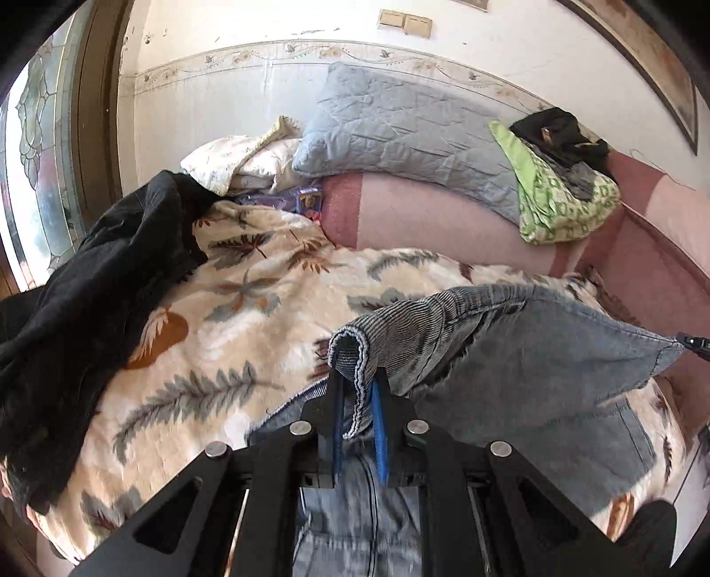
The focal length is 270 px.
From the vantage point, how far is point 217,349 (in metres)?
0.31

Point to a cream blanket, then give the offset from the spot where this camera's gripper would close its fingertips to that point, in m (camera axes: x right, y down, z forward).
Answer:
(266, 310), offset (-0.124, -0.027, 0.240)

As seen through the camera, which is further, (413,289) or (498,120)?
(498,120)

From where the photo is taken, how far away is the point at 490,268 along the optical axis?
655 mm

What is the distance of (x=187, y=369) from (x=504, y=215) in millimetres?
749

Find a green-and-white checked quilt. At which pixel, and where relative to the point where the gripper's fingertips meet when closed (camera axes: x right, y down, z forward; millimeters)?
[563,204], offset (519, -284, 363)

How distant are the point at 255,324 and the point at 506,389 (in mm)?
298

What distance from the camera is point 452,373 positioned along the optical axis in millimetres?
170

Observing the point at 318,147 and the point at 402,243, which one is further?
the point at 402,243

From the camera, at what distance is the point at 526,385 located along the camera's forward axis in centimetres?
17.0

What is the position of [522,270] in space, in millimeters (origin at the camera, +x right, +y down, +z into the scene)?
(494, -103, 683)

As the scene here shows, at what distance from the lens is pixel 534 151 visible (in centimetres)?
56.6

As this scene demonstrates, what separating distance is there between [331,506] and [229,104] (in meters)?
1.03

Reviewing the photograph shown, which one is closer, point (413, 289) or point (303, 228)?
point (413, 289)

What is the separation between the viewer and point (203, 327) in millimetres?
342

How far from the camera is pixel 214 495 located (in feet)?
0.15

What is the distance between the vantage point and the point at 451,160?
1.769 ft

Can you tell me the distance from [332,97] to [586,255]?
0.91 metres

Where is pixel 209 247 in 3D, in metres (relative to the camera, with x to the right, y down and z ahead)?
(-0.304, -0.122, 0.508)

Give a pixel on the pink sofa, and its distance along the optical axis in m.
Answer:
(443,217), 0.623 m
